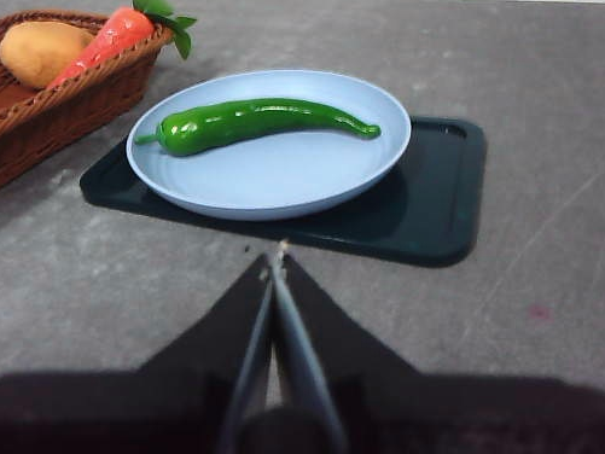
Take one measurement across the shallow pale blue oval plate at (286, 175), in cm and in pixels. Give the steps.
Physical span: about 18.9 cm
Opposite edges: (128, 160), (409, 129)
Span in the image = sqrt((409 - 128)^2 + (160 - 129)^2) = 283 px
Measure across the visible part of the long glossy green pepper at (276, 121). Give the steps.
Physical span: about 14.5 cm
Opposite edges: (155, 133), (351, 114)
Span in the image = sqrt((351 - 155)^2 + (133 - 114)^2) = 197 px
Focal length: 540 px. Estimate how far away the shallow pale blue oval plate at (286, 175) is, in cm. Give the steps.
Depth = focal length * physical span / span in the image = 540 * 18.9 / 283 = 36.1 cm
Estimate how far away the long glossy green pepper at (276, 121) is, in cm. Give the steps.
Depth = focal length * physical span / span in the image = 540 * 14.5 / 197 = 39.7 cm
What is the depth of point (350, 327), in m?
0.092
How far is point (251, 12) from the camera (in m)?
0.718
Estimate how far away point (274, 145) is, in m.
0.410
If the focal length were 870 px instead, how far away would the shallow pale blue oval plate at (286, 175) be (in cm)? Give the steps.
Depth = focal length * physical span / span in the image = 870 * 18.9 / 283 = 58.1 cm
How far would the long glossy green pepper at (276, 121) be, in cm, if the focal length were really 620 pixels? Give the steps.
Depth = focal length * physical span / span in the image = 620 * 14.5 / 197 = 45.6 cm
